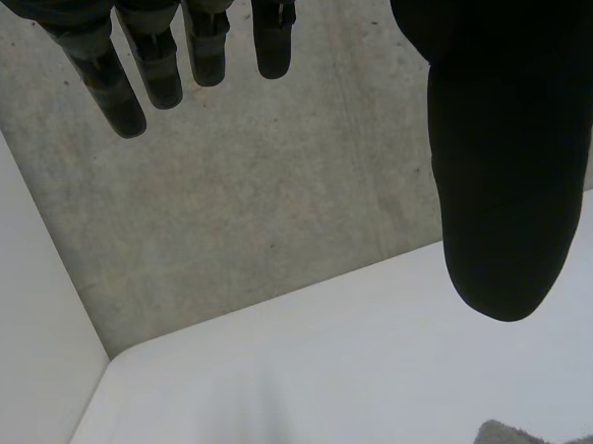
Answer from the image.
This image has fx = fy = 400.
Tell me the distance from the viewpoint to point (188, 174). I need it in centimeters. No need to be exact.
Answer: 70 cm
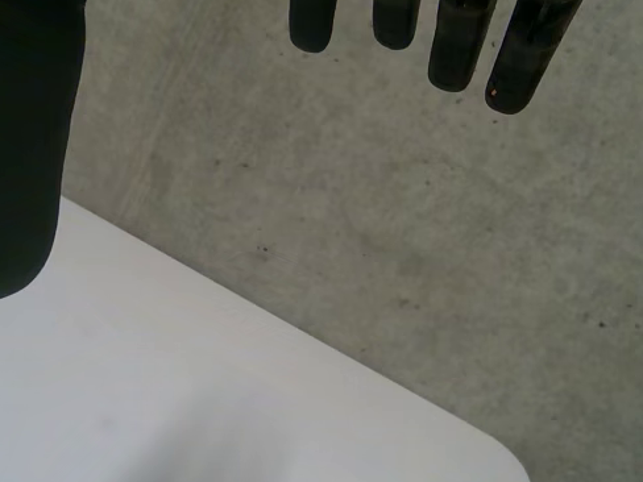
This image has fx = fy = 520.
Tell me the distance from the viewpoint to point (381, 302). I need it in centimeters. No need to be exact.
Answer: 72 cm
